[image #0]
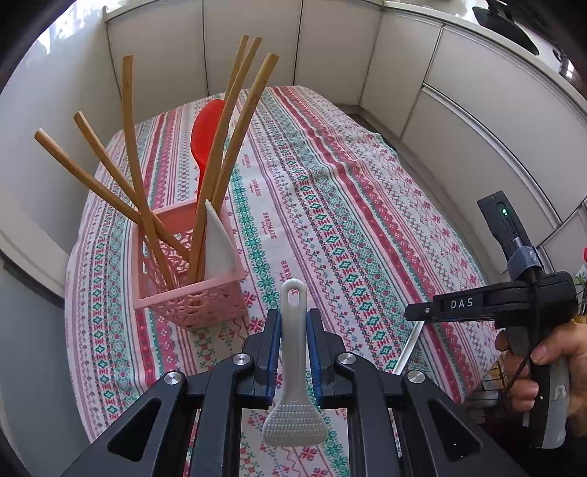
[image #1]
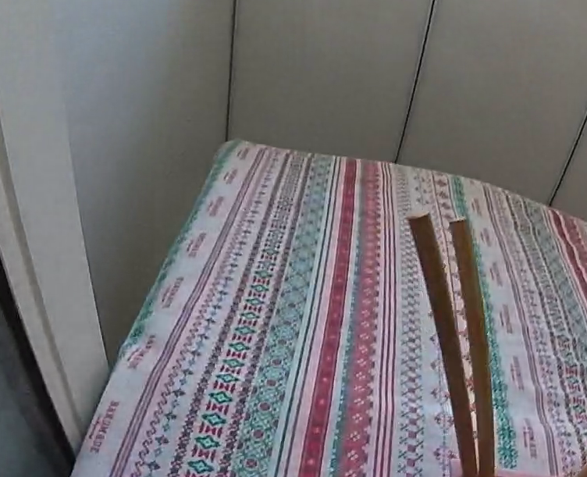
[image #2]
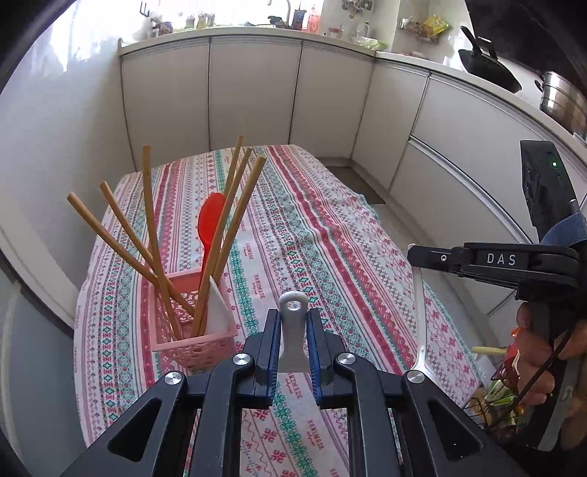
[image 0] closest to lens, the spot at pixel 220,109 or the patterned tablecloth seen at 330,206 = the spot at pixel 220,109
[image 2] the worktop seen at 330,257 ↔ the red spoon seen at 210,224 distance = 237 mm
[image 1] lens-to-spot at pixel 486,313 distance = 445 mm
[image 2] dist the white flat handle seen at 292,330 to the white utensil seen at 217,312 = 84 mm
